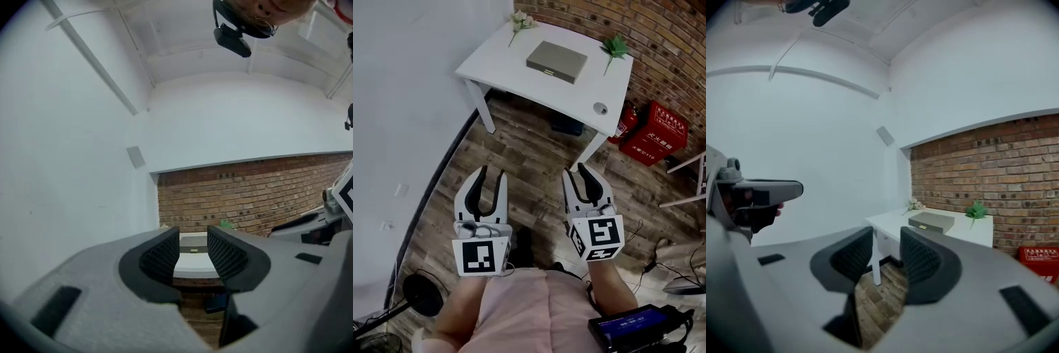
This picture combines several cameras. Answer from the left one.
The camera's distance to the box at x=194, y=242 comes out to 602mm.
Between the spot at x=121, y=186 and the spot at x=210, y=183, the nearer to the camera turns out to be the spot at x=121, y=186.
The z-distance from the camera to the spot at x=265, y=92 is 911mm.
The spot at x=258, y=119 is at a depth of 876mm.
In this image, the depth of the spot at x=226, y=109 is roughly 1018mm.
